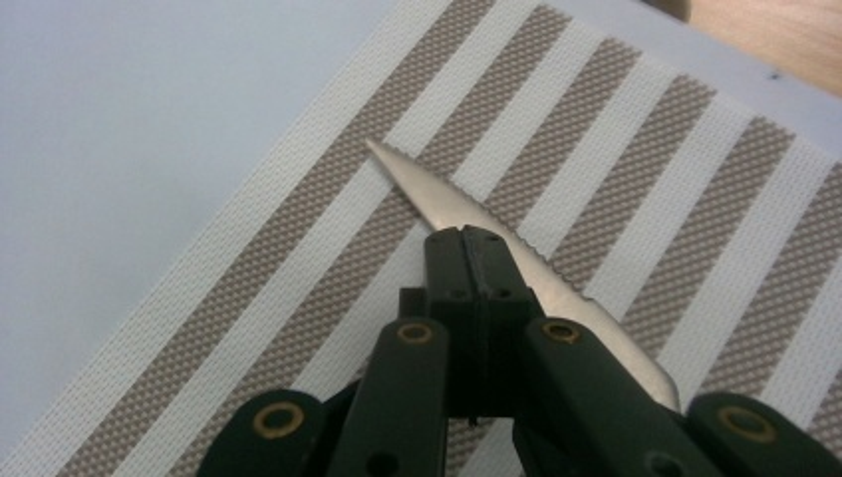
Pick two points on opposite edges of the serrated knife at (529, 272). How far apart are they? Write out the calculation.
Real size ≈ 9.6 cm
Edge pixels: (365, 146), (674, 383)
Size in the image = √((674 − 365)² + (383 − 146)²) = 389 px
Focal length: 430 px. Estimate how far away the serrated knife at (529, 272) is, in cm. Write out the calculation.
Depth = focal length × real size / size in the image = 430 × 9.6 / 389 = 10.6 cm
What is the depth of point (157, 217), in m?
0.123
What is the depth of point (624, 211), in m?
0.113
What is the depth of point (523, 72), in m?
0.126
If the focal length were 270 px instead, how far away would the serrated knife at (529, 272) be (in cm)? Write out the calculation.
Depth = focal length × real size / size in the image = 270 × 9.6 / 389 = 6.7 cm
